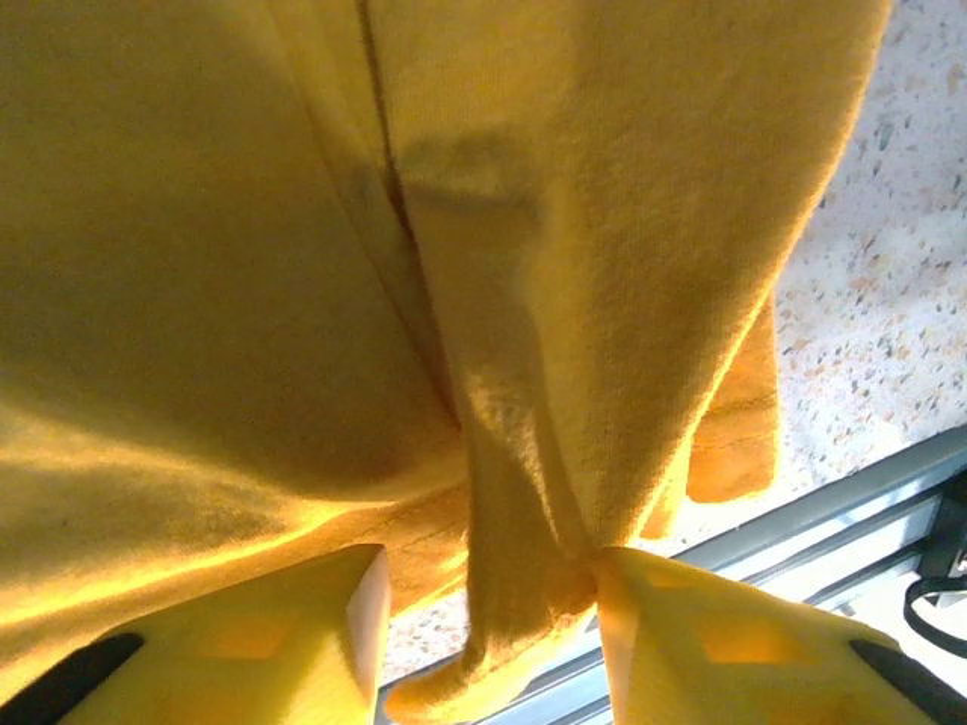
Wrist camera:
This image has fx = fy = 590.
**Question:** what correction lines the end effector up with the yellow cloth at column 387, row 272? horizontal and vertical
Tell me briefly.
**Answer:** 16 millimetres left and 45 millimetres up should do it.

